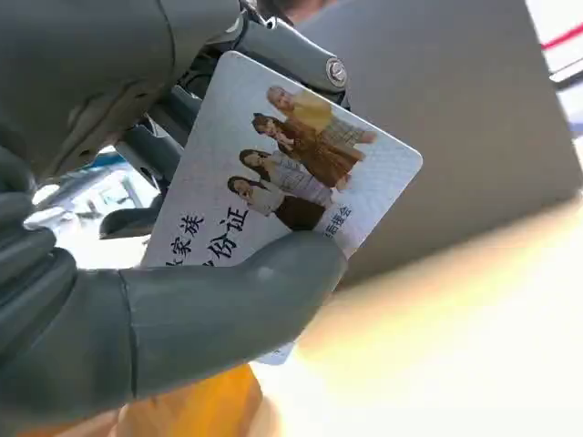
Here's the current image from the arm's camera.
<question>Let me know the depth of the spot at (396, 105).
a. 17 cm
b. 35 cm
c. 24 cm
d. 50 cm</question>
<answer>b.</answer>
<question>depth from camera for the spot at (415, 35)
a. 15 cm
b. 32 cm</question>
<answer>b.</answer>
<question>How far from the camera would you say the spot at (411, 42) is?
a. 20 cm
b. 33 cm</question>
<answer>b.</answer>
